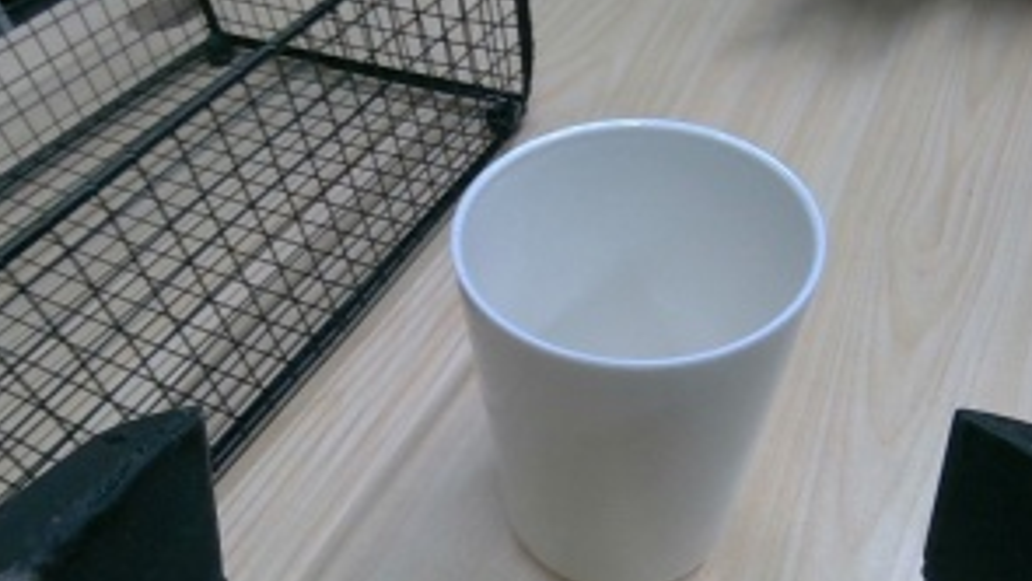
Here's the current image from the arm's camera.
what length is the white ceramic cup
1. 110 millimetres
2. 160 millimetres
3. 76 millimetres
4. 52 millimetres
1. 110 millimetres
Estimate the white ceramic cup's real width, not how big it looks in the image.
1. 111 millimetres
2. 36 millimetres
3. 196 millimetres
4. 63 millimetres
4. 63 millimetres
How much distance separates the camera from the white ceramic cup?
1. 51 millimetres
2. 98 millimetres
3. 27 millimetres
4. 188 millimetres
4. 188 millimetres
